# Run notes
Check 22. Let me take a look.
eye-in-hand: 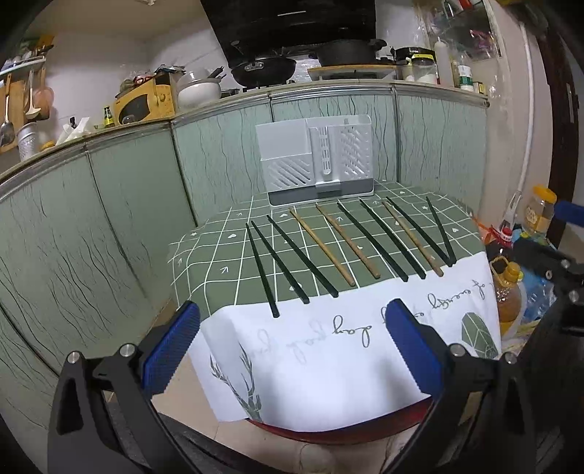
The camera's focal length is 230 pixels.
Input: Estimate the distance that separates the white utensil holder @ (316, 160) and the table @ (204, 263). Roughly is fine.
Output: 29 cm
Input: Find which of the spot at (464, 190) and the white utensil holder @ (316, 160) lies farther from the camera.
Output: The spot at (464, 190)
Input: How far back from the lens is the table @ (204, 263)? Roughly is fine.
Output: 33 cm
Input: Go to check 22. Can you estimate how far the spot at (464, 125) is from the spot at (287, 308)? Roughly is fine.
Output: 92 cm
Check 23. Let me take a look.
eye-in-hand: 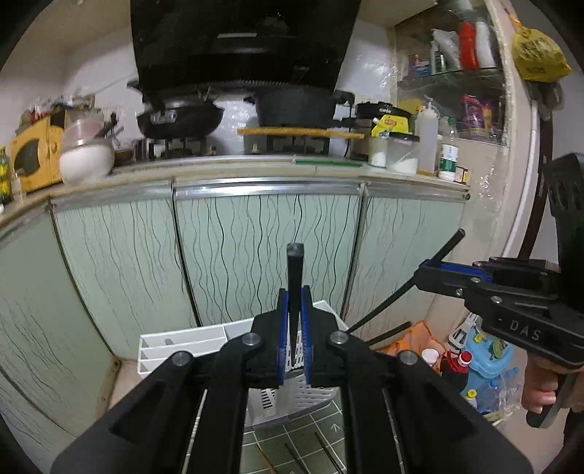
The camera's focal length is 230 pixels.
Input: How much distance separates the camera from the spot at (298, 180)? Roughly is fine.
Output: 49 cm
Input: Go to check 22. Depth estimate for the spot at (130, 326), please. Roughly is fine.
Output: 57 cm
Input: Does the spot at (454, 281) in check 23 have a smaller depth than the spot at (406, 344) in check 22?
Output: No
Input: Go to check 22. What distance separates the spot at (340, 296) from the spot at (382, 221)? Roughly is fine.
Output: 20 cm
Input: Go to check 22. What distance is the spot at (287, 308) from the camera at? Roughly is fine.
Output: 24 cm
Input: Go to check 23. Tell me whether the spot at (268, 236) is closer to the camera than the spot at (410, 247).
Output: Yes
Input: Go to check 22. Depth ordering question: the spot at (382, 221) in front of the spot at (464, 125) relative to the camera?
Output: Yes
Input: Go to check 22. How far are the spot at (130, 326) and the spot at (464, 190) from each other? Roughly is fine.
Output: 137 cm
